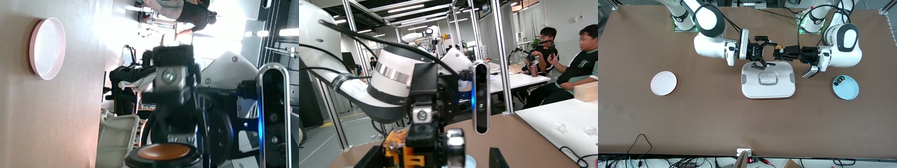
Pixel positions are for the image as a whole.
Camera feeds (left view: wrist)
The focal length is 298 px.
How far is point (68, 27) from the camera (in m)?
1.06
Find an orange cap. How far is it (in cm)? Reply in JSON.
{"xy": [163, 152], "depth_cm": 14.2}
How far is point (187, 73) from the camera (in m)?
0.20
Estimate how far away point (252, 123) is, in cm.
26.6
